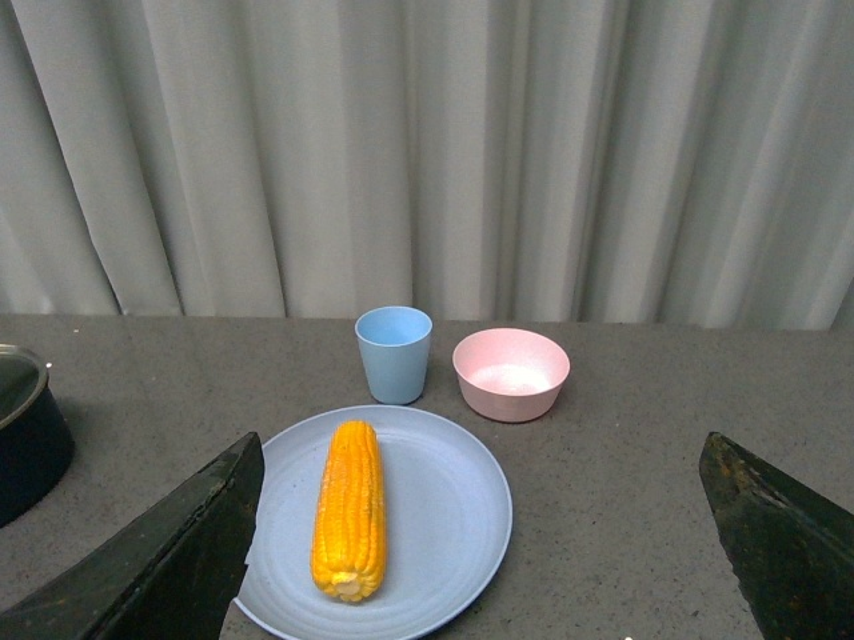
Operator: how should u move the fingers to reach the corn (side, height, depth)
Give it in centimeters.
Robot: 6.0 centimeters to the left, 23.1 centimeters down and 15.4 centimeters forward.
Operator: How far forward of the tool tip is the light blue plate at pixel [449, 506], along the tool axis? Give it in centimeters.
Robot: 22.6 centimeters forward.
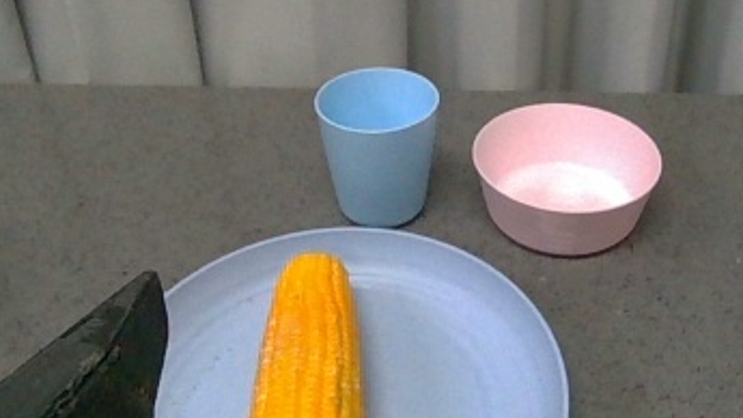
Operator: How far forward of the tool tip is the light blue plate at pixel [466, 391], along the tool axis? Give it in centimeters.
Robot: 22.5 centimeters forward.
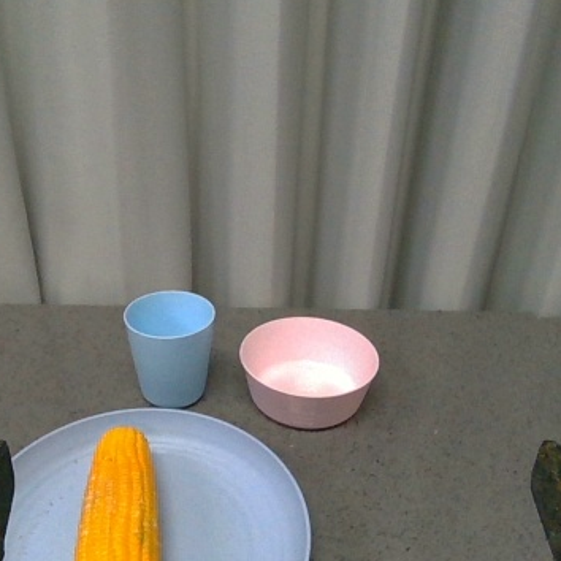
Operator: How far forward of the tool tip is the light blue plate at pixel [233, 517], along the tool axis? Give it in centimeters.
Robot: 23.6 centimeters forward.
